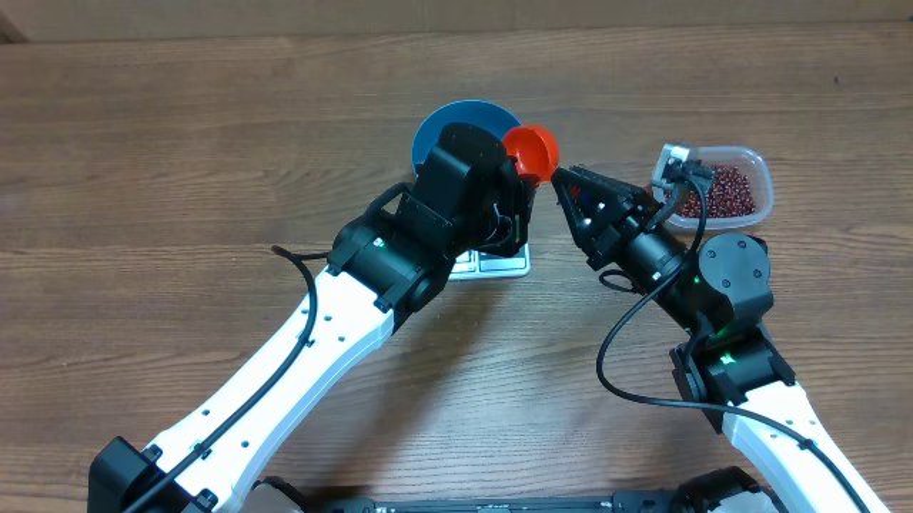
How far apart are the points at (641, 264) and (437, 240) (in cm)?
20.9
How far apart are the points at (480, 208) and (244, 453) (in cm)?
25.9
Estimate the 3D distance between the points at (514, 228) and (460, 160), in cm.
15.7
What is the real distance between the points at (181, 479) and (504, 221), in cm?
35.4
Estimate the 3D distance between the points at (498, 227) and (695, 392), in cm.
23.0
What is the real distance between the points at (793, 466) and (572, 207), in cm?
29.5
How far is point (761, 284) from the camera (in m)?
0.519
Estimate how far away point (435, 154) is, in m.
0.492
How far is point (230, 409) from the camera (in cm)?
42.2
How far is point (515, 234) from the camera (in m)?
0.635
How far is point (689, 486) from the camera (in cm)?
70.4
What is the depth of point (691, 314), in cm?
59.4
